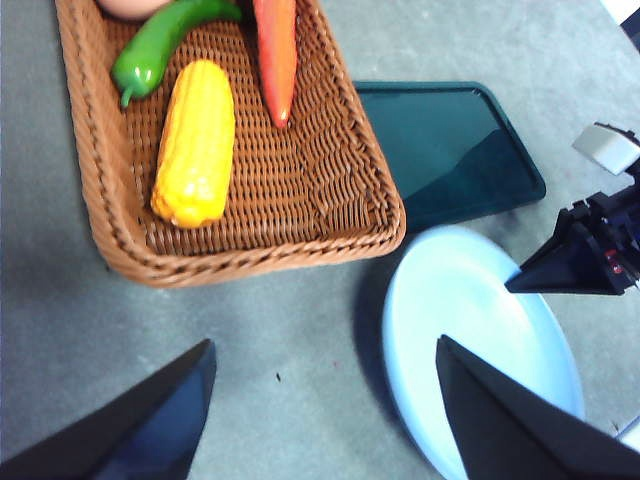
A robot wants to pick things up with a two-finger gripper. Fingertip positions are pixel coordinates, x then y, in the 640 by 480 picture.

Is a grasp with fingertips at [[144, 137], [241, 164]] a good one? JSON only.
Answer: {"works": true}

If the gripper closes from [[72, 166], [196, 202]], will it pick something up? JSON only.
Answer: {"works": false, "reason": "finger_hits_object"}

